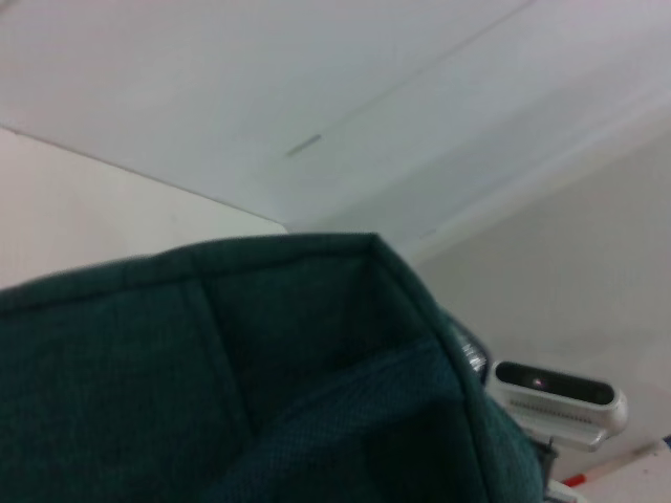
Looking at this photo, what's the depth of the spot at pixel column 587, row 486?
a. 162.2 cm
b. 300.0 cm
a.
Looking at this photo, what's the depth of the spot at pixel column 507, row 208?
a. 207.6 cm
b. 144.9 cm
b.
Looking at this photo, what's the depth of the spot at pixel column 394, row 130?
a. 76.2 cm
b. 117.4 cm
a.
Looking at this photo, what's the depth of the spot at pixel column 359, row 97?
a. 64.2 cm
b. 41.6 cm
a.
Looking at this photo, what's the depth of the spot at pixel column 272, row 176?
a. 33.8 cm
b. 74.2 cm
b.
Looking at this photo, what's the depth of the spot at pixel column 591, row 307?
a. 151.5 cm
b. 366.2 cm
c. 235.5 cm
a.
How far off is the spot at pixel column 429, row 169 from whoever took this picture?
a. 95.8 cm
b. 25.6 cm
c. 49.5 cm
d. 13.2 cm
a.
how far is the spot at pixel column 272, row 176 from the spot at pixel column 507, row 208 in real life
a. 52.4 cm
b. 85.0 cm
b.
